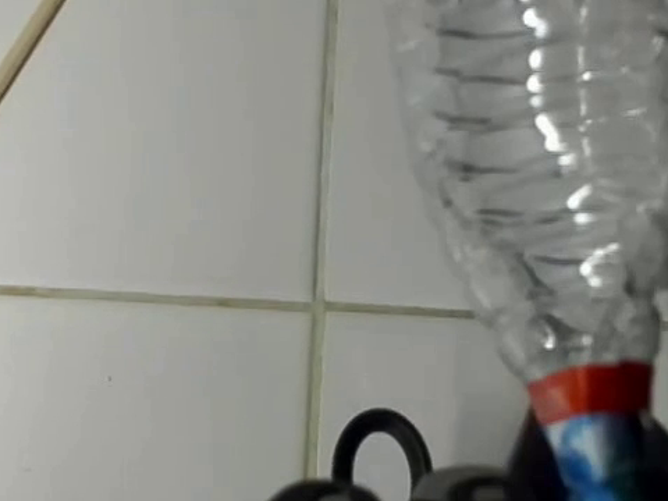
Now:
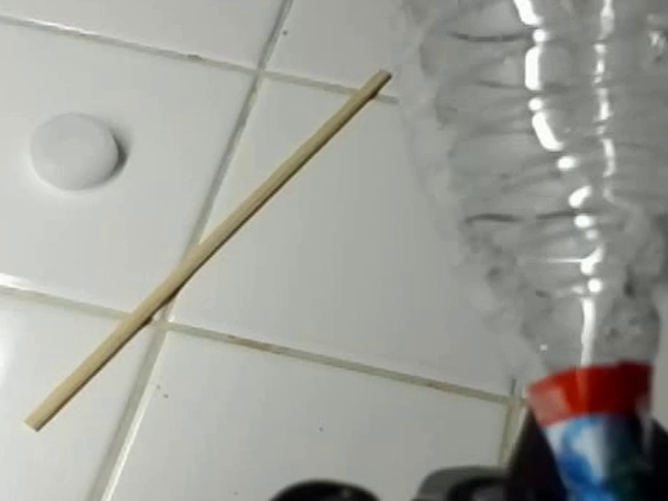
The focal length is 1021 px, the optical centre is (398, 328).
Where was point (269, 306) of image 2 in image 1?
[27, 241]
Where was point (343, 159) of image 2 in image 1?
[82, 31]
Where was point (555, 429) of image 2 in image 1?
on the gripper
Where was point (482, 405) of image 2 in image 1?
[282, 319]
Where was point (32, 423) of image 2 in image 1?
out of view
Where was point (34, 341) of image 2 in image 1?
out of view
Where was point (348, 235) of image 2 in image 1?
[105, 133]
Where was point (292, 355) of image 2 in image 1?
[65, 297]
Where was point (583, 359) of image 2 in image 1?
moved
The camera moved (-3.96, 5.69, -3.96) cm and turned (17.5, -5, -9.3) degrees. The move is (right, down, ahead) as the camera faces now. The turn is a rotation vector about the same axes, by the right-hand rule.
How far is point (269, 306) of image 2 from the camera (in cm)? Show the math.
Match in image 1: (27, 241)
Lens distortion: small
With the camera's turn undone = (27, 241) rotated by (-17.5, 5, 9.3) degrees = (115, 502)
Disparity in y = 502 - 306 = 196 px
Pixels from centre = 502 - 328 = 174 px
Depth = (focal length * move down - pixels from centre * move ahead) / disparity = (1021 * 5.69 - 174 * (-3.96)) / 196 = (5809.49 - (-689.04)) / 196 = 6498.53 / 196 = 33.2 cm
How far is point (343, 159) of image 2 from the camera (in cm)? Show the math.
Match in image 1: (82, 31)
Lens distortion: small
With the camera's turn undone = (82, 31) rotated by (-17.5, 5, 9.3) degrees = (213, 316)
Disparity in y = 316 - 159 = 157 px
Pixels from centre = 316 - 328 = -12 px
Depth = (focal length * move down - pixels from centre * move ahead) / disparity = (1021 * 5.69 - (-12) * (-3.96)) / 157 = (5809.49 - 47.52) / 157 = 5761.97 / 157 = 36.7 cm
